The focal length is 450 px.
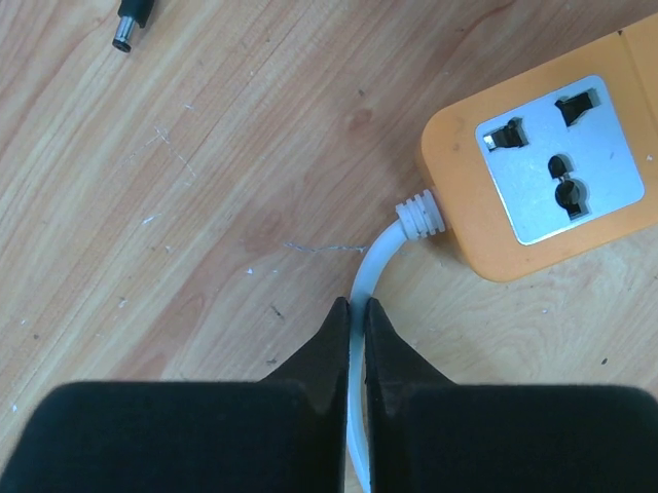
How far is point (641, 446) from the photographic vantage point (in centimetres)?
3.0

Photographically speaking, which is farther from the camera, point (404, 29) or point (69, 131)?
point (69, 131)

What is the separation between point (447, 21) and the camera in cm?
13.8

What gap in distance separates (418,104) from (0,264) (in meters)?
0.163

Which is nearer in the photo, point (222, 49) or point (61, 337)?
point (222, 49)

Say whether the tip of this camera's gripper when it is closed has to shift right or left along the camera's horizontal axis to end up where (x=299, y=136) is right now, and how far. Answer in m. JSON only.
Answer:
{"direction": "left", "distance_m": 0.020}

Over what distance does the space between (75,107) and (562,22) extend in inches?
6.49

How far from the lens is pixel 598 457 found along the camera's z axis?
0.030 m

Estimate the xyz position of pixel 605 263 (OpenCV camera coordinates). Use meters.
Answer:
(0.090, 0.006, 0.138)

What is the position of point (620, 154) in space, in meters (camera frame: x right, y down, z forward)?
(0.072, -0.023, 0.103)

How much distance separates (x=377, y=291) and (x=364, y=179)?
3.8cm

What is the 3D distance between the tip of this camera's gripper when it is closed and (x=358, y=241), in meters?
0.022

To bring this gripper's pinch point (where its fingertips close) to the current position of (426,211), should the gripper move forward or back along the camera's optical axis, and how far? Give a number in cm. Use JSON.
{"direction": "back", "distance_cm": 2.2}

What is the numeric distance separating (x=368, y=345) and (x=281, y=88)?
93 millimetres

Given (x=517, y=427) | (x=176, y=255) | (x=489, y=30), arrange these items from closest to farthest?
(x=517, y=427) < (x=489, y=30) < (x=176, y=255)

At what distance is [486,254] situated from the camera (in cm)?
11.2

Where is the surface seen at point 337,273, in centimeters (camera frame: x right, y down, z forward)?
(0.3, 0.9, 15.3)

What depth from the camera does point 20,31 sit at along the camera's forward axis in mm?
161

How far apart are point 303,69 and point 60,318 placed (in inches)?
5.04

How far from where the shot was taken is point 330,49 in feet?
0.475

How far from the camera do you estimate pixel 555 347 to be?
14.4 centimetres

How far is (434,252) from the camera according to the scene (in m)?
0.147

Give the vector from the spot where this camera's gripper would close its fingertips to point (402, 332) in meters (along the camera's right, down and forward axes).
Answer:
(0.015, 0.010, 0.003)

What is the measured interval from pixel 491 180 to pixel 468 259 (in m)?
0.021

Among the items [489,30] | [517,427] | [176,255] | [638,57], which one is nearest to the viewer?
[517,427]

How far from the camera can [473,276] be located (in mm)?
146
